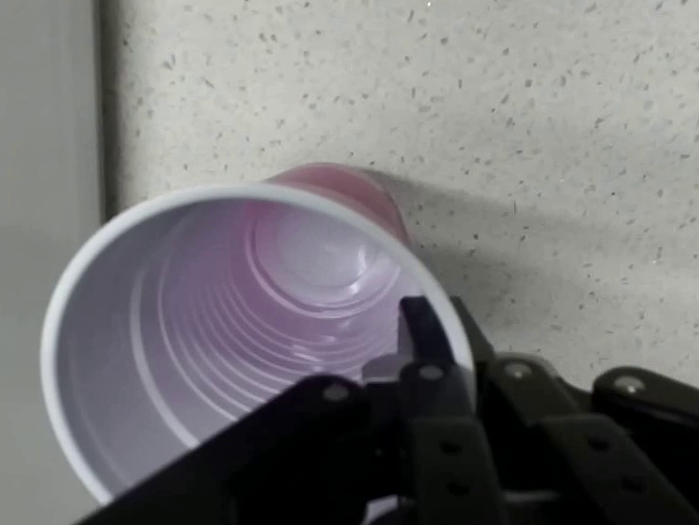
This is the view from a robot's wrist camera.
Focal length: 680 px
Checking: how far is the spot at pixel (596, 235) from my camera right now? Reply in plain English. Measured from the camera, the spot at pixel (596, 235) is 0.276 m away.
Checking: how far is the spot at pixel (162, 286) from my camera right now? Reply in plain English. Measured from the camera, the spot at pixel (162, 286) is 0.187 m away.
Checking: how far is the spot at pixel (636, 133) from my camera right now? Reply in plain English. Measured from the camera, the spot at pixel (636, 133) is 0.258 m away.
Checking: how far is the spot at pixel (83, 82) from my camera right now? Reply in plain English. Measured from the camera, the spot at pixel (83, 82) is 0.231 m away.
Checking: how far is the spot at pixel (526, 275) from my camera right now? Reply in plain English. Measured from the camera, the spot at pixel (526, 275) is 0.282 m away.
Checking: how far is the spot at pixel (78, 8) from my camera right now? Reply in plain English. Measured from the camera, the spot at pixel (78, 8) is 0.220 m away.
